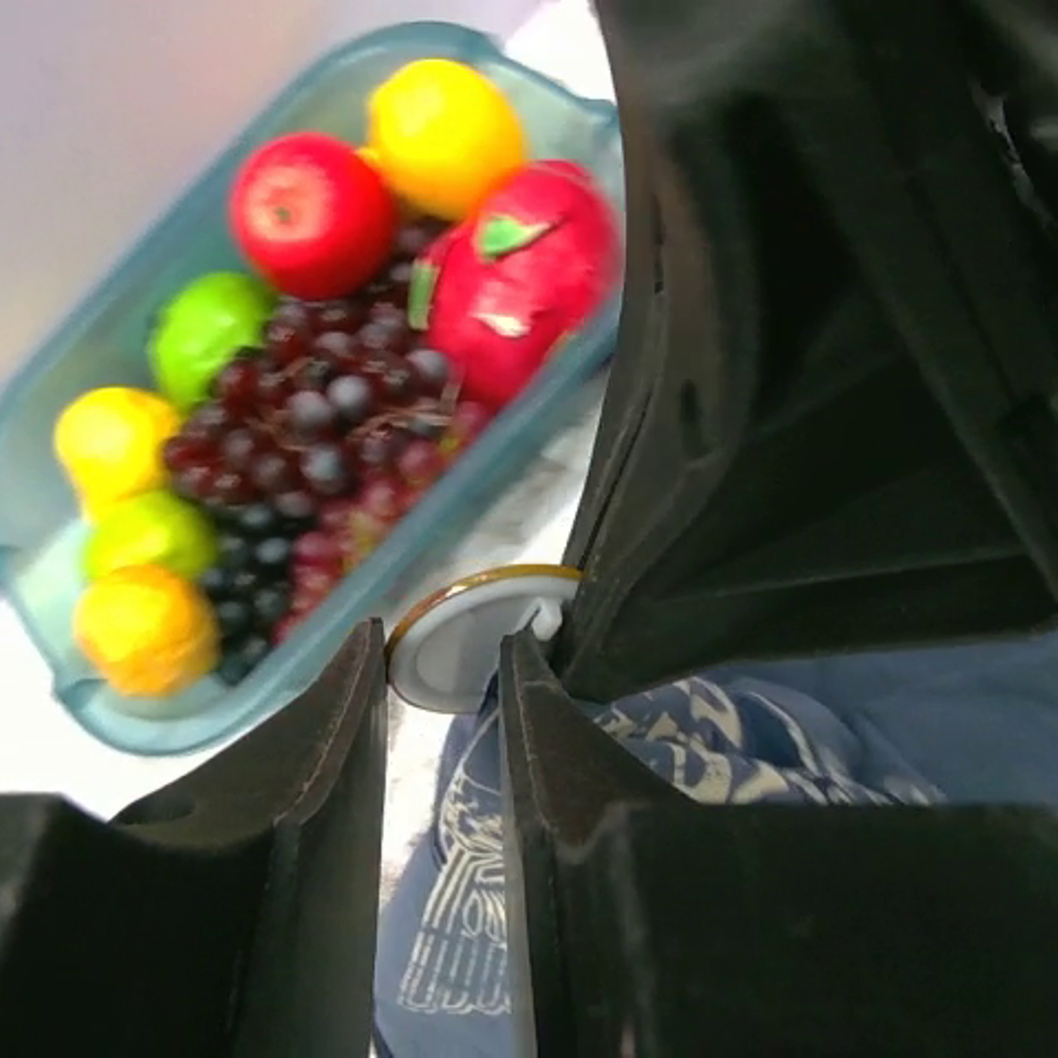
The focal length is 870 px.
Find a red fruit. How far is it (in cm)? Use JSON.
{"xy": [314, 219], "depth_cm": 39.6}
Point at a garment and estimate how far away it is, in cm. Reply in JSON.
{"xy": [1054, 717], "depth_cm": 32.2}
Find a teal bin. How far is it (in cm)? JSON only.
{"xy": [20, 508], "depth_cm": 45.8}
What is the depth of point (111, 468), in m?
0.44
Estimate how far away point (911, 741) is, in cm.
33.6
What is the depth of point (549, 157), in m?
0.42
